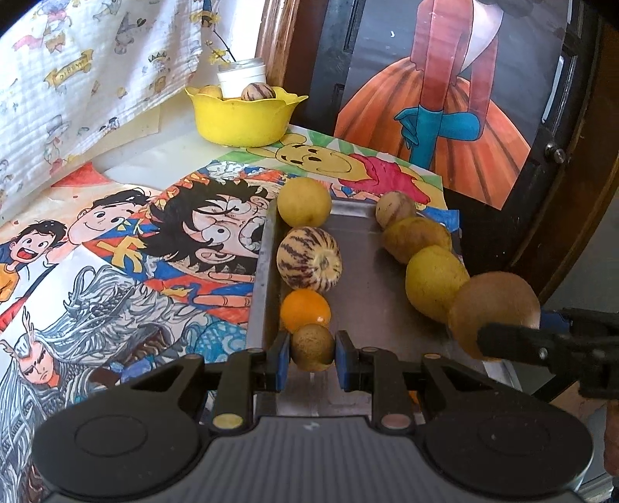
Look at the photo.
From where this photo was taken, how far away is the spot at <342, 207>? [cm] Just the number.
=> 33.8
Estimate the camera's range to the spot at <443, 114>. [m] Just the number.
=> 0.662
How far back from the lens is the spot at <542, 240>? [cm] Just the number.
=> 67.7
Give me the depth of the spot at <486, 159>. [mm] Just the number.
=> 701
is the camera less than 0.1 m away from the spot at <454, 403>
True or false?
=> True
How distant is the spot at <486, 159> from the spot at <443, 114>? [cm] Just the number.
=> 19.2
